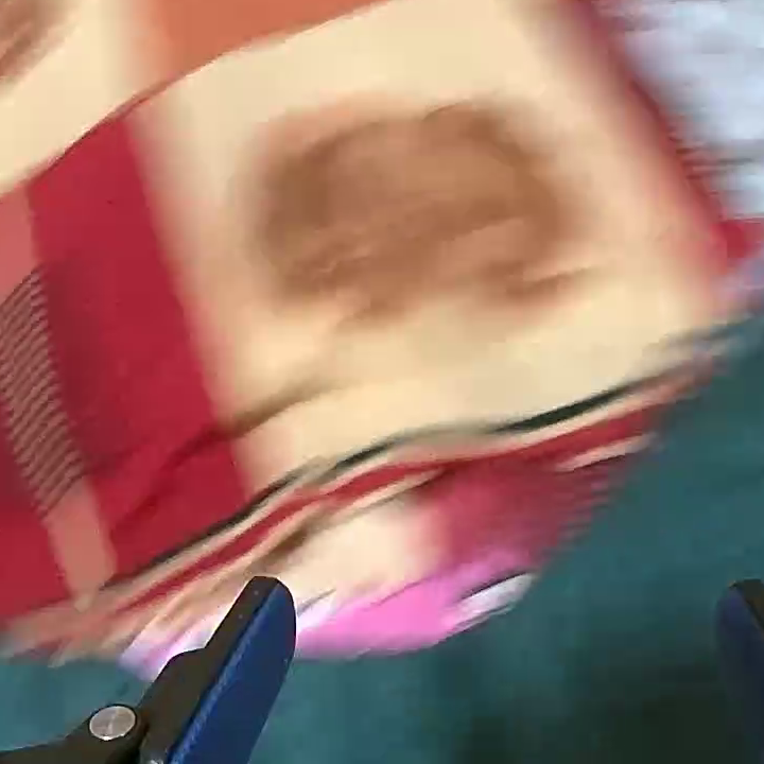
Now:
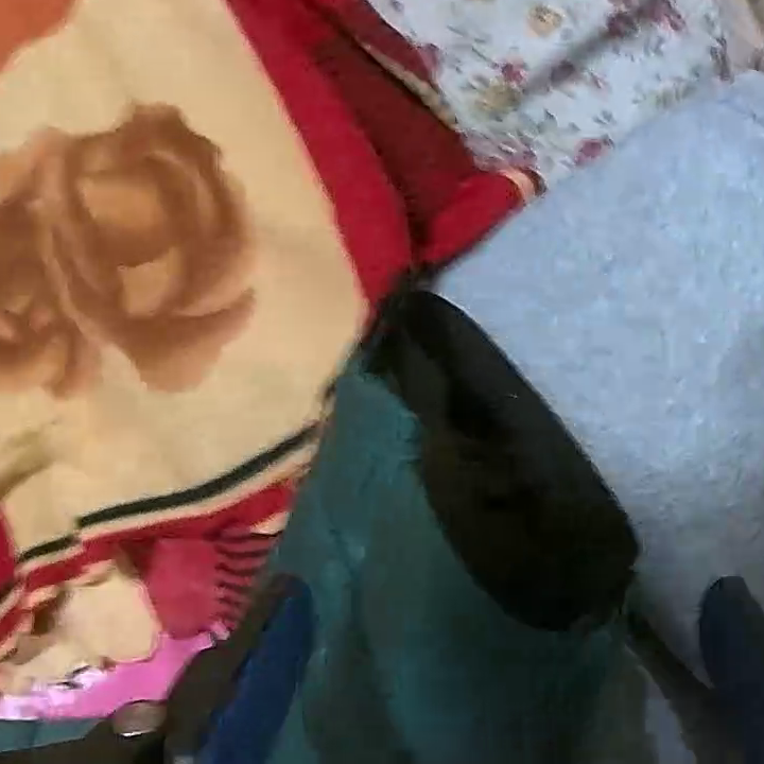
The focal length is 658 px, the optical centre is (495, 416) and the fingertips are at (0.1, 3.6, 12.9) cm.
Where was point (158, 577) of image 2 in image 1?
[457, 502]
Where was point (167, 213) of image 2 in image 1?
[491, 190]
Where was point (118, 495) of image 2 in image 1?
[417, 423]
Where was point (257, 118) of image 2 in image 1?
[587, 125]
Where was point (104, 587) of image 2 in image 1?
[383, 508]
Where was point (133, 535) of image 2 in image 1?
[439, 458]
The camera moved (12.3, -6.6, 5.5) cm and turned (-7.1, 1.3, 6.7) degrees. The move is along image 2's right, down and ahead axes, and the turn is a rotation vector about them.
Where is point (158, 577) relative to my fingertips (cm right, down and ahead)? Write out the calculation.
Match in image 1: (457, 502)
Lens distortion: too large to triangulate
Depth by eye: about 28.4 cm
Right of the camera: about -16.4 cm
Down from the camera: about 7.9 cm
From the fingertips = (right, down, depth) - fingertips = (-16.4, 7.9, 28.4) - (0.1, 3.6, 12.9) = (-16.5, 4.3, 15.5) cm
Between the fingers? no
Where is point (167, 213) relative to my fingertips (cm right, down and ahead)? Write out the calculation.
Match in image 1: (491, 190)
Lens distortion: too large to triangulate
Depth by eye: about 25.8 cm
Right of the camera: about -14.7 cm
Down from the camera: about -9.1 cm
From the fingertips = (right, down, depth) - fingertips = (-14.7, -9.1, 25.8) - (0.1, 3.6, 12.9) = (-14.8, -12.7, 12.9) cm
Between the fingers? no
